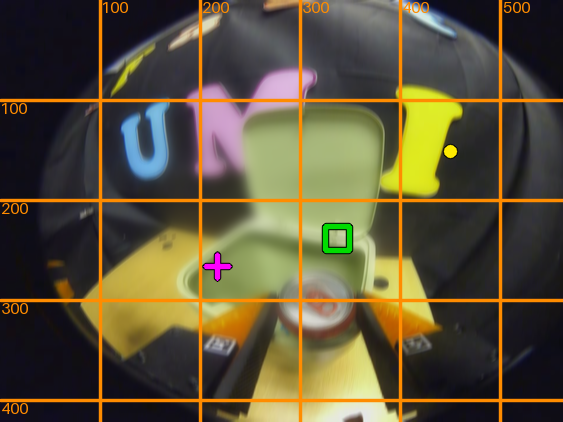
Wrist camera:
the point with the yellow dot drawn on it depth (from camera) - 11 inches
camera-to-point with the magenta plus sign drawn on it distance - 10 inches
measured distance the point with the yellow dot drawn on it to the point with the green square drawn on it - 14 inches
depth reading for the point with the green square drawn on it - 10 inches
